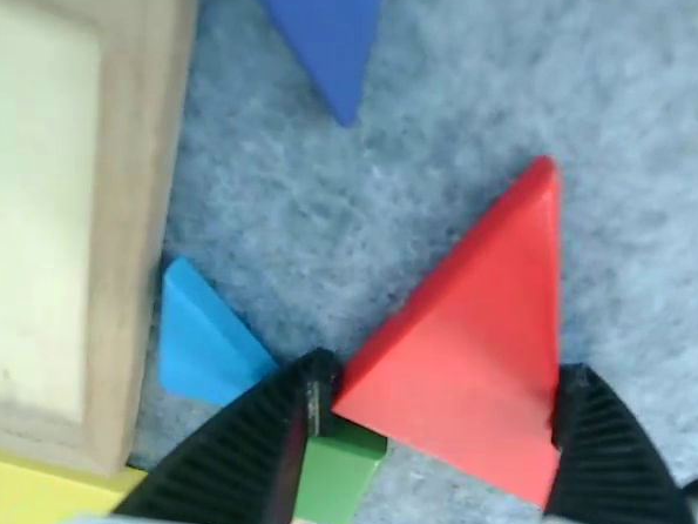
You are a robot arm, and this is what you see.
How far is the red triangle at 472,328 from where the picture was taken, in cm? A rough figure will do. 10
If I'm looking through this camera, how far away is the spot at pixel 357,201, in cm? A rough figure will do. 9
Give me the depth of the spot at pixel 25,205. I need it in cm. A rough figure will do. 10
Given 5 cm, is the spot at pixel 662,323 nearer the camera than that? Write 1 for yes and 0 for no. 0
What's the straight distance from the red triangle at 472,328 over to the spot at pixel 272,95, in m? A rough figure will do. 0.05
